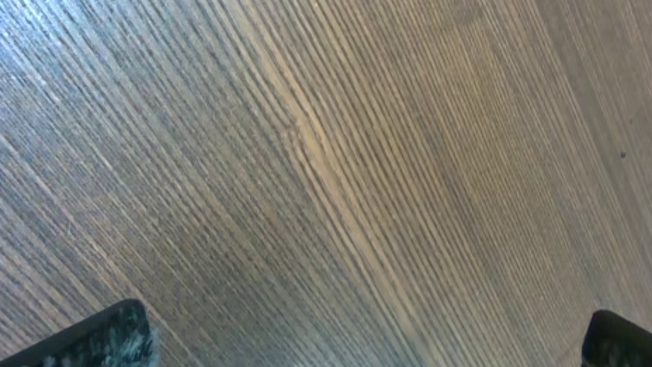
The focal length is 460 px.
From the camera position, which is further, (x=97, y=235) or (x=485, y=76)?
(x=485, y=76)

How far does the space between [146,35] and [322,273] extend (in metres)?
0.089

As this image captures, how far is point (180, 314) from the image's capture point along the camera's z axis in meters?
0.136

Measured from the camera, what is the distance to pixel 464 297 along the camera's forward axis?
182 mm

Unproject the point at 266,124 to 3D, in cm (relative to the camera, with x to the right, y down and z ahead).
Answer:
(-1.8, -1.8, 14.4)

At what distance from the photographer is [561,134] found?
0.665 ft

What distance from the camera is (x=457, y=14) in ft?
0.568

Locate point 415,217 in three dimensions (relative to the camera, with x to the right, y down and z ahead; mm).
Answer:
(34, 13, 169)

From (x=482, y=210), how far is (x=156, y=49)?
5.23 inches

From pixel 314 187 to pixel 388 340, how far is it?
64 millimetres

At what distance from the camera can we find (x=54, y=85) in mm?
121

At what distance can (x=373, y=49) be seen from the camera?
0.158 metres

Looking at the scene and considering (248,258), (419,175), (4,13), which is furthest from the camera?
(419,175)

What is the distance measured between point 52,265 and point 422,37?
0.137m

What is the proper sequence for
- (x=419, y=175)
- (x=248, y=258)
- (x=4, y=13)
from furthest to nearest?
(x=419, y=175) → (x=248, y=258) → (x=4, y=13)

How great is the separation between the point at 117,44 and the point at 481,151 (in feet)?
0.439

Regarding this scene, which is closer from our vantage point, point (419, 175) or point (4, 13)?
point (4, 13)

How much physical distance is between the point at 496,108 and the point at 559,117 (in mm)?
41

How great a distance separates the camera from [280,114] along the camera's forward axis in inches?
5.73

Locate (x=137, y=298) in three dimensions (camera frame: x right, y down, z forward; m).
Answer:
(-0.051, 0.031, 0.131)

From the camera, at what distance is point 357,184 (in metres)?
0.158

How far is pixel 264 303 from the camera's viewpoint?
14.7 cm

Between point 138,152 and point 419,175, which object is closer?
point 138,152
